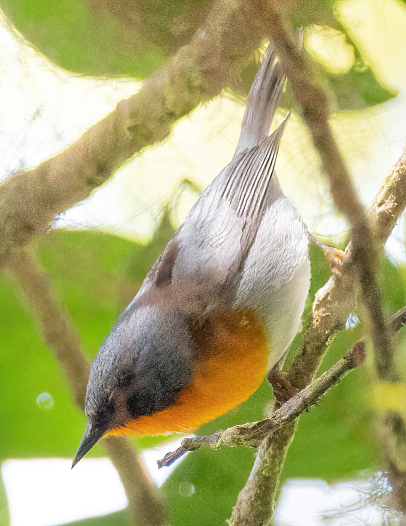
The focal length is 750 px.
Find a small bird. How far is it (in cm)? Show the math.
Position in the image: (211, 297)
Endpoints: (72, 465), (280, 67)
Size in the image = sqrt((280 - 72)^2 + (465 - 67)^2) = 449 px
Physical size ≈ 11.3 cm
Distance from the camera = focal length * physical size / size in the image = 750 * 11.3 / 449 = 18.9 cm
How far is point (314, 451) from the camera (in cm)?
19.0
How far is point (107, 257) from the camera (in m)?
0.198
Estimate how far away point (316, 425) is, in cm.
18.8
